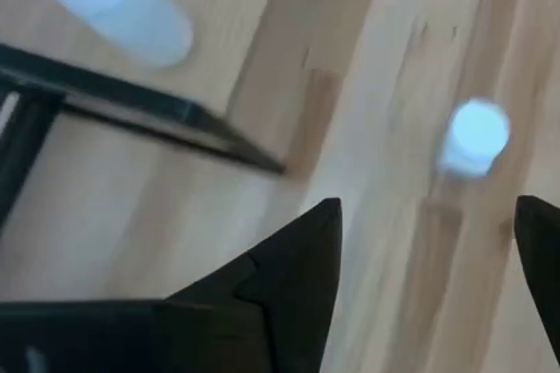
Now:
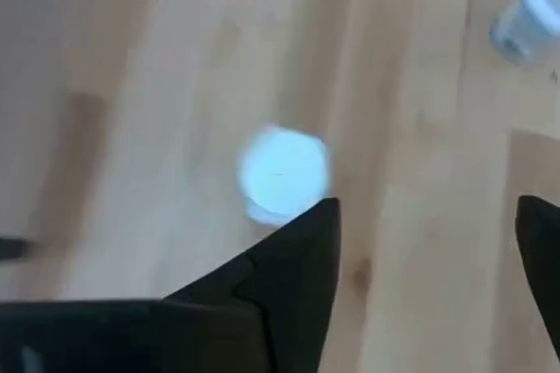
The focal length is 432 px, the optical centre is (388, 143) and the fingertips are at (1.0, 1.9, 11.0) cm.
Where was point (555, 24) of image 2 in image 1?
out of view
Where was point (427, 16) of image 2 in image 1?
out of view
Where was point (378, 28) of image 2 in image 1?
[534, 40]
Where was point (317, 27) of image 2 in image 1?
[486, 37]
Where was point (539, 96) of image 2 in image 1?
out of view
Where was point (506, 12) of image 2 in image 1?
out of view
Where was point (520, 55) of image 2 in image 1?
out of view
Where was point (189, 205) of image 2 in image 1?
[386, 157]
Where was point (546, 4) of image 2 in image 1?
out of view
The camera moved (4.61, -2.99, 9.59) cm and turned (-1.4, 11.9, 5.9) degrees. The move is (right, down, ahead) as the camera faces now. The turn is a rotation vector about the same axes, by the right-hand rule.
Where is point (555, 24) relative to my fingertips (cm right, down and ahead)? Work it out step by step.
Match in image 1: out of view, so can't triangulate
Estimated depth ≈ 27.3 cm
Right of the camera = (x - centre x) * depth / focal length = (555 - 388) * 27.3 / 432 = 10.6 cm
Down from the camera = (y - centre y) * depth / focal length = (24 - 143) * 27.3 / 432 = -7.5 cm
From the fingertips = (right, down, depth) - fingertips = (10.6, -7.5, 27.3) - (1.0, 1.9, 11.0) = (9.6, -9.4, 16.3) cm
Between the fingers? no
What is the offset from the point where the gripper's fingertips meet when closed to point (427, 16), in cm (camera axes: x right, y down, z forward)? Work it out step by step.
Match in image 1: out of view, so can't triangulate
Estimated depth ≈ 32.2 cm
Right of the camera = (x - centre x) * depth / focal length = (427 - 388) * 32.2 / 432 = 2.9 cm
Down from the camera = (y - centre y) * depth / focal length = (16 - 143) * 32.2 / 432 = -9.5 cm
From the fingertips = (right, down, depth) - fingertips = (2.9, -9.5, 32.2) - (1.0, 1.9, 11.0) = (1.9, -11.4, 21.2) cm
Between the fingers? no
